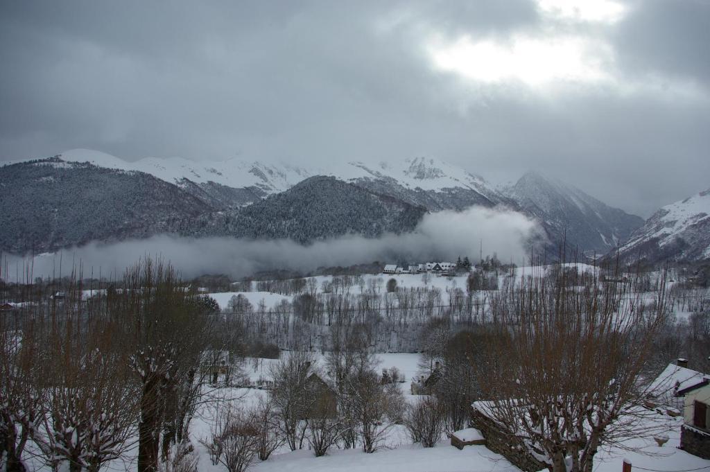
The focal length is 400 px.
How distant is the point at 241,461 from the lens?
18734mm

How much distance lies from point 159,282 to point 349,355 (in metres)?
28.9

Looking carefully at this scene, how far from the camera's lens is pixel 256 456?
22.6 m

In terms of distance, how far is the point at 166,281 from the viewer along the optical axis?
1825cm

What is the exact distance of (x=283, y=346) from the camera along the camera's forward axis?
254 ft

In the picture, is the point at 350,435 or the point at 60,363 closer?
the point at 60,363

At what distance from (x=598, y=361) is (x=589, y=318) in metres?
1.00

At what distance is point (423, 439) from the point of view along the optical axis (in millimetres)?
25422

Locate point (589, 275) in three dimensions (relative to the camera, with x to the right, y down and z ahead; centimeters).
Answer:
(584, 99, 986)

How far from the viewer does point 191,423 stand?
101 ft

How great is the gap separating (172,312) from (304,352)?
24.1 meters

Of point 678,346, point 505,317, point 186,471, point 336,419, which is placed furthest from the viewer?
point 678,346

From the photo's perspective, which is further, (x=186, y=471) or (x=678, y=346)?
(x=678, y=346)

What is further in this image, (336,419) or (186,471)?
(336,419)

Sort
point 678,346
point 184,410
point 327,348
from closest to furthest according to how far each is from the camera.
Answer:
point 184,410 < point 678,346 < point 327,348

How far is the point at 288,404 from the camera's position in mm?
25844

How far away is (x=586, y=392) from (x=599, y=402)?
0.36m

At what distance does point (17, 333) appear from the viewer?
14.0 m

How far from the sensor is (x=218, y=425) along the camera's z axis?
27.2m

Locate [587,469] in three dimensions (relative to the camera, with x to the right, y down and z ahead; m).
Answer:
(5.70, 5.72, 9.68)

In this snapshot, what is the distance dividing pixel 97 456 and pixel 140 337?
5.99 meters

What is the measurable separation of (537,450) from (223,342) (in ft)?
95.3

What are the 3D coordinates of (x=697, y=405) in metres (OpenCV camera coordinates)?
(15.35, 7.62, 17.73)
